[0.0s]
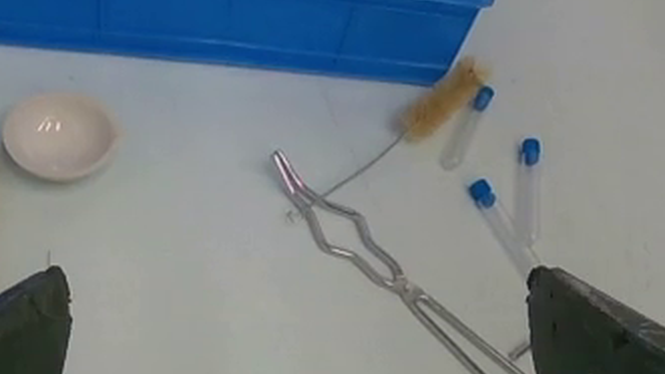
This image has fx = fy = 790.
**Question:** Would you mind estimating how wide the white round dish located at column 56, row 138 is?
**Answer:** That'd be about 67 mm.

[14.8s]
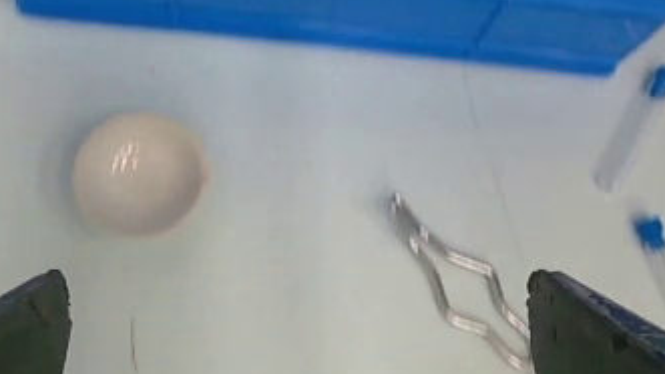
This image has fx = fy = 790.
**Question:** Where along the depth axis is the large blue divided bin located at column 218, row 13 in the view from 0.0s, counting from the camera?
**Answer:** I'd estimate 507 mm.

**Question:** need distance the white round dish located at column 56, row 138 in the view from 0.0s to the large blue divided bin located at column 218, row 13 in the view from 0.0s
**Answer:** 129 mm

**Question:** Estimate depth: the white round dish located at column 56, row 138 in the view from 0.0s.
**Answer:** About 476 mm from the camera.

